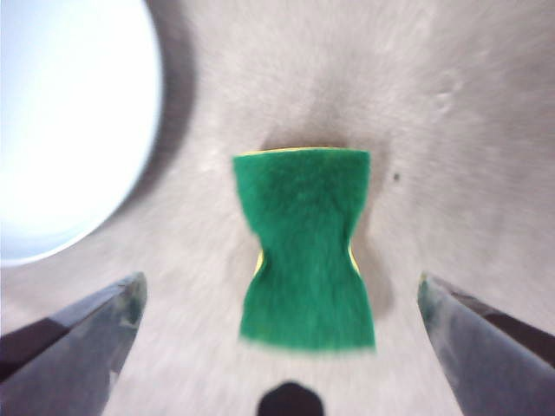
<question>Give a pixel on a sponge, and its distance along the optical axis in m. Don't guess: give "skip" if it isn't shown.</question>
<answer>(305,247), 0.197 m</answer>
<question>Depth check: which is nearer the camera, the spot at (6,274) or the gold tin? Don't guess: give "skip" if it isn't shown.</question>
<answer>skip</answer>
